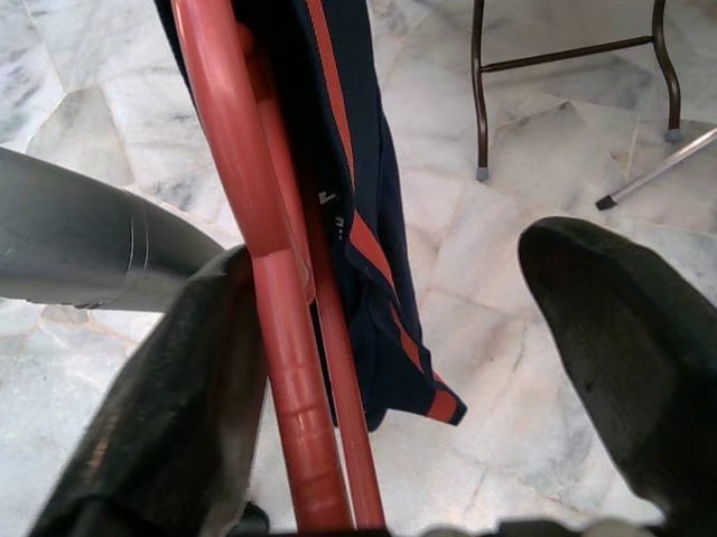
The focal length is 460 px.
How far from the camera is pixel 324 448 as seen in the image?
7.9 centimetres

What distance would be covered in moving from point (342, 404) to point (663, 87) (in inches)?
41.94

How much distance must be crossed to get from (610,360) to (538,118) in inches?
36.85

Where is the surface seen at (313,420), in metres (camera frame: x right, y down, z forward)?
(-0.008, 0.027, 0.079)

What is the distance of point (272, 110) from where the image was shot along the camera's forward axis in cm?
9.8

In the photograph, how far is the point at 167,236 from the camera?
0.321 meters

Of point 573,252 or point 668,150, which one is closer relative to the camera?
point 573,252

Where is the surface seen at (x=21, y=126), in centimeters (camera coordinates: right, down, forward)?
(-79.5, -32.7, 104.0)

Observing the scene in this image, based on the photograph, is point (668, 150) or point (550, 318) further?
point (668, 150)

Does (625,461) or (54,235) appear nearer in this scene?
(625,461)

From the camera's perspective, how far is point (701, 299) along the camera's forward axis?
6.5cm

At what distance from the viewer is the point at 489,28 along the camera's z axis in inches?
38.30

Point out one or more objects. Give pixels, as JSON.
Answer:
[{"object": "hanger bar", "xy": [263, 257]}]

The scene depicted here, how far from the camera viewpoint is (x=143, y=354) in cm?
6.3

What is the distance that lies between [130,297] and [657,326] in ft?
1.051

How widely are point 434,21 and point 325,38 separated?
1.058m

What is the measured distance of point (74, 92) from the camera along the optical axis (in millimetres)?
1079

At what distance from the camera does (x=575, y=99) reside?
2.973 ft
